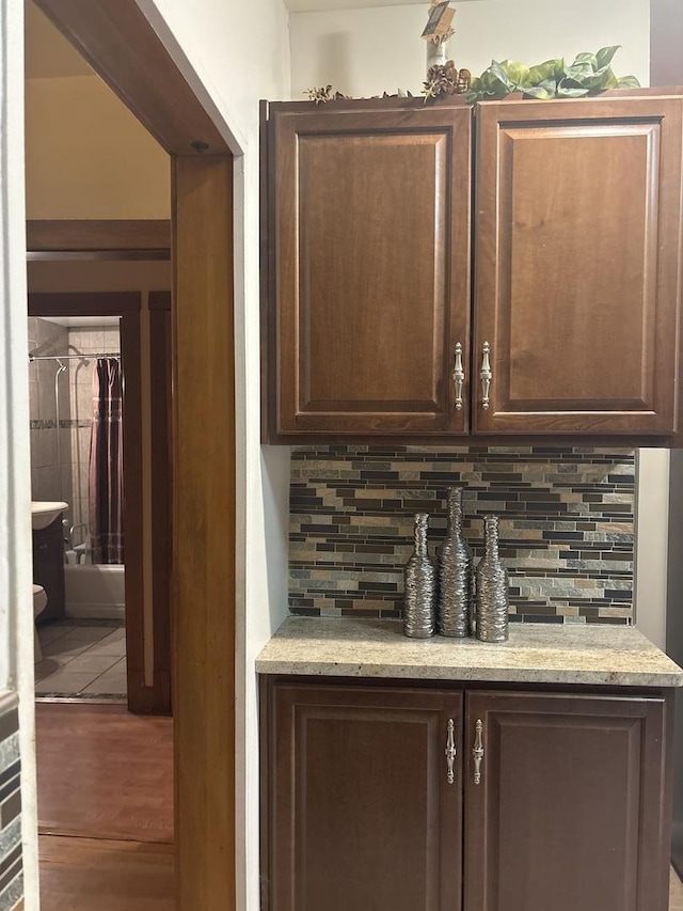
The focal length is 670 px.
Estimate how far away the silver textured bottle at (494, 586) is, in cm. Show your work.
Edges: (491, 515), (491, 643)
True size ~ 32.7 cm
Size in pixels = 643 - 515 = 128 px
Depth = focal length * true size / size in pixels = 670 * 32.7 / 128 = 171.2 cm
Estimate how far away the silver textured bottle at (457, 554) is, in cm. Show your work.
Edges: (457, 487), (454, 638)
True size ~ 39.5 cm
Size in pixels = sqrt((457 - 454)**2 + (638 - 487)**2) = 151 px
Depth = focal length * true size / size in pixels = 670 * 39.5 / 151 = 175.3 cm
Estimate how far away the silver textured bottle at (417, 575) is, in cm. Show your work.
Edges: (420, 513), (419, 639)
True size ~ 33.0 cm
Size in pixels = sqrt((420 - 419)**2 + (639 - 513)**2) = 126 px
Depth = focal length * true size / size in pixels = 670 * 33.0 / 126 = 175.5 cm
